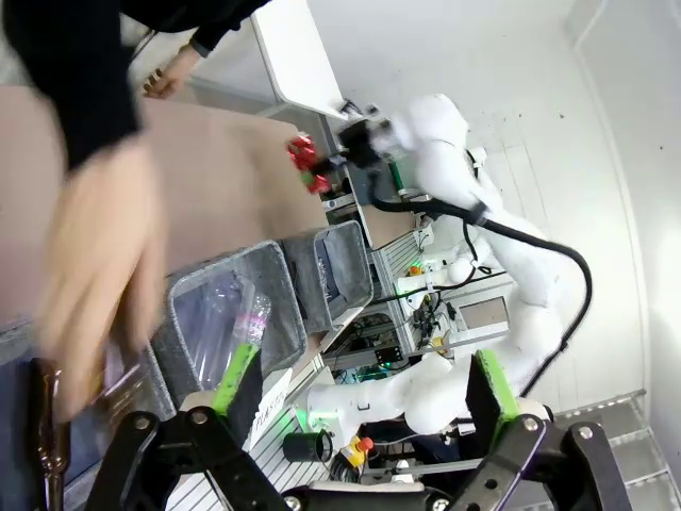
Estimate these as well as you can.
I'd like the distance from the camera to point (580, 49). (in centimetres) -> 270.8 centimetres from the camera.
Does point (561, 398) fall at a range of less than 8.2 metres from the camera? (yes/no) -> Yes.
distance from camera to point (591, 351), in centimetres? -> About 336.6 centimetres from the camera.
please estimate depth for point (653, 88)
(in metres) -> Maybe 1.863 metres.
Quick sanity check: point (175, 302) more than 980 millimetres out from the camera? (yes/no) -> No.
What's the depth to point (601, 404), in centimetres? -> Roughly 337.6 centimetres.
